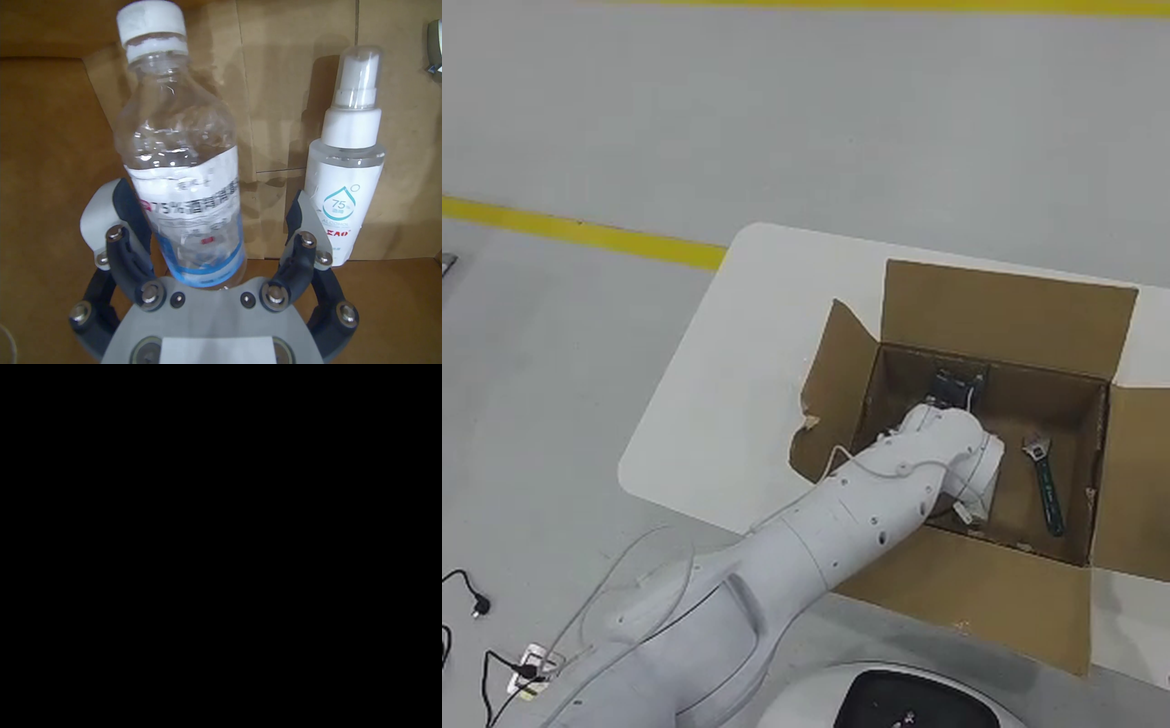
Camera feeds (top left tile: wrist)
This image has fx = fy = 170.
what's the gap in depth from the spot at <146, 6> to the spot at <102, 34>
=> Roughly 28 millimetres.
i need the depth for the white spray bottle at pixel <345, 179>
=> Roughly 85 millimetres.
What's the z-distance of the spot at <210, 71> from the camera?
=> Roughly 102 millimetres.
